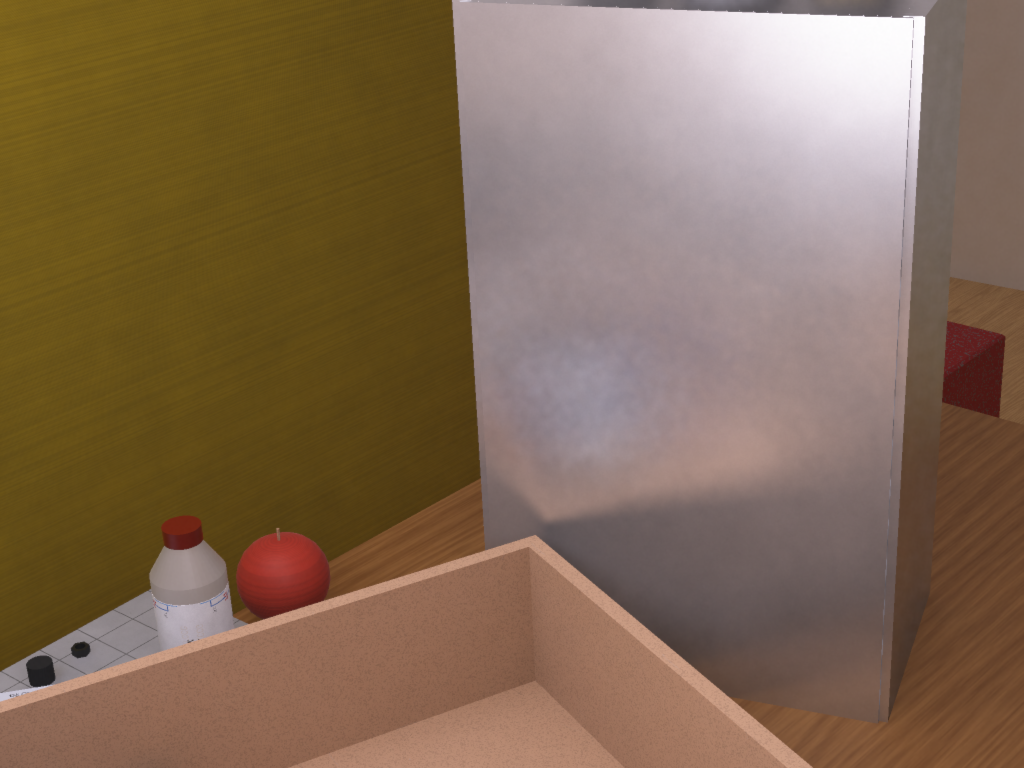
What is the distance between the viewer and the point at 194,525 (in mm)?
1294

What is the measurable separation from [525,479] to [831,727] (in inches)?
11.23

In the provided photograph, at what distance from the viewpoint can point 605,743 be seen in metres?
1.225

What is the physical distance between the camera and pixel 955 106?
121.2 cm

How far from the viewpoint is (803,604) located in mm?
1228

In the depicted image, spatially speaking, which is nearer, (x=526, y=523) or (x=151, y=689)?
(x=151, y=689)

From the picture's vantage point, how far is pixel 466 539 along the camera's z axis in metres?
1.520

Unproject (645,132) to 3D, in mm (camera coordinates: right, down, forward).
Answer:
(88, -165, 1128)

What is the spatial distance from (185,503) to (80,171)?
389 mm

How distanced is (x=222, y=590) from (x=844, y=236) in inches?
21.26

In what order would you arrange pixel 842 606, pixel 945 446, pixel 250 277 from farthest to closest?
pixel 250 277 > pixel 945 446 > pixel 842 606

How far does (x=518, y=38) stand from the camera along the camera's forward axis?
1.135m

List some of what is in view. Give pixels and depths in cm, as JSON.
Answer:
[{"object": "cap", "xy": [40, 671], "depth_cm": 133.1}, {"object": "bottle", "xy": [189, 586], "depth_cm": 128.6}]

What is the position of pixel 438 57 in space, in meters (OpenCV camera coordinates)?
(-0.083, -0.370, 1.948)

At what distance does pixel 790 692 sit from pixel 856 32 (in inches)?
19.27

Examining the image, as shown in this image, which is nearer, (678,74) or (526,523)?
(678,74)

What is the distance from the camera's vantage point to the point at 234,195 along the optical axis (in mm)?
1771

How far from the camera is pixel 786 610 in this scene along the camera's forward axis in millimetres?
1235
